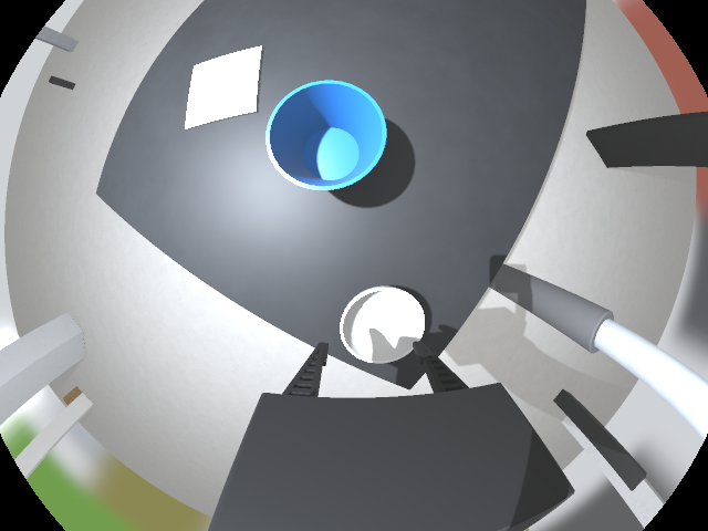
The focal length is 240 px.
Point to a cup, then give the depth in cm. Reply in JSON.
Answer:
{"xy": [325, 135], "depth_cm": 22.1}

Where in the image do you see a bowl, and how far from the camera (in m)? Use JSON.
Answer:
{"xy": [382, 324], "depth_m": 0.267}

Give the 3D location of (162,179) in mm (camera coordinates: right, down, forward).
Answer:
(-239, -107, 225)

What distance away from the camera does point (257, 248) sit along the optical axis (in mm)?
248

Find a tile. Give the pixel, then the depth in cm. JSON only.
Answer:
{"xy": [224, 87], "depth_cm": 20.0}

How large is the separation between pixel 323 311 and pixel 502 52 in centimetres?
42.0

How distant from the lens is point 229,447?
1195mm

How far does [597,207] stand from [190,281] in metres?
2.222

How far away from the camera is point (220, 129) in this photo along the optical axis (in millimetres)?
217

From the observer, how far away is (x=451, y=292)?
0.871 ft

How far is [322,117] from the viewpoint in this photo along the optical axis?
0.647 feet

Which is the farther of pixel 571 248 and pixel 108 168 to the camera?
pixel 571 248

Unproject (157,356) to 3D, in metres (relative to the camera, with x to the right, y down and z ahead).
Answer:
(-1.140, 0.530, 1.023)

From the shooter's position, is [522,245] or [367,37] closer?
[367,37]

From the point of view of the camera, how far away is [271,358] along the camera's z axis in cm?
102.1

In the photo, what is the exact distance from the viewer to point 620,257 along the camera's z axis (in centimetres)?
97.2

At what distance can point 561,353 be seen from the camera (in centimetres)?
110.0

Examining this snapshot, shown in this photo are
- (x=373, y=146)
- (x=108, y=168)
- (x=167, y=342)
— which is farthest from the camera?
(x=167, y=342)

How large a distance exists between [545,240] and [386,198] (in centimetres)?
114.1

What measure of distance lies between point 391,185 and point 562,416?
252.1 centimetres
